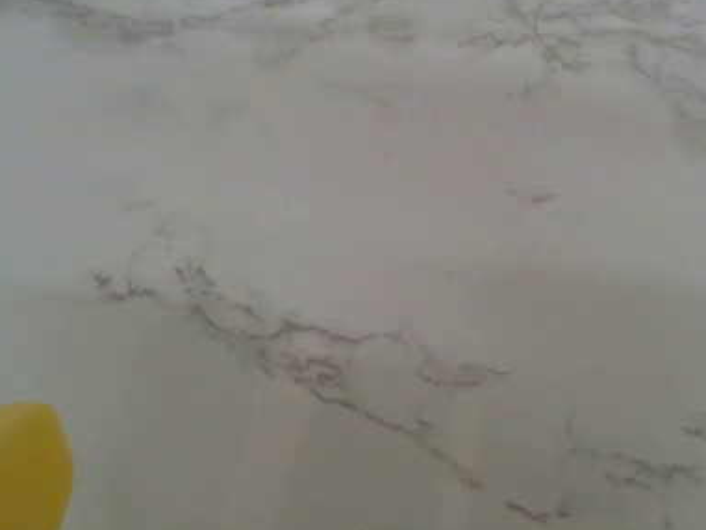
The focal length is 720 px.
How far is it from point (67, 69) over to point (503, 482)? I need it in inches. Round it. Around 6 inches.
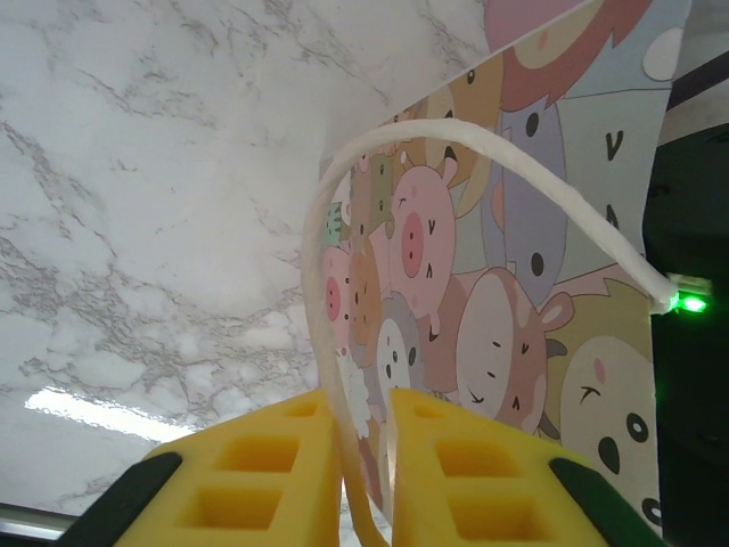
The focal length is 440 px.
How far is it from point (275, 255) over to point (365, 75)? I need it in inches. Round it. Around 6 inches.
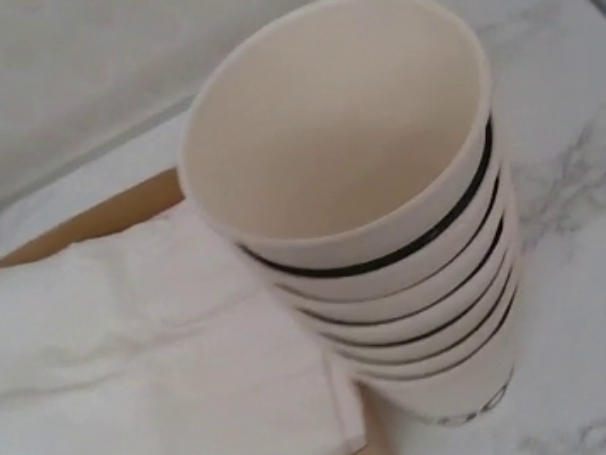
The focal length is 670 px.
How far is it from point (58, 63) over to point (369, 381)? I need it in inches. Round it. Around 14 inches.
